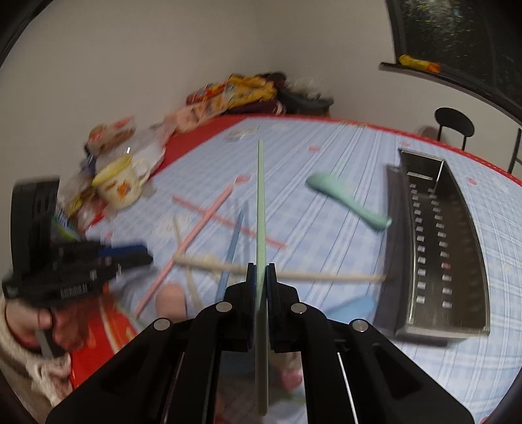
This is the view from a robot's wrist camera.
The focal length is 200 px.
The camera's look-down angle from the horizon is 41 degrees.
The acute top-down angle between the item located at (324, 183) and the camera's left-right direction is 59 degrees.
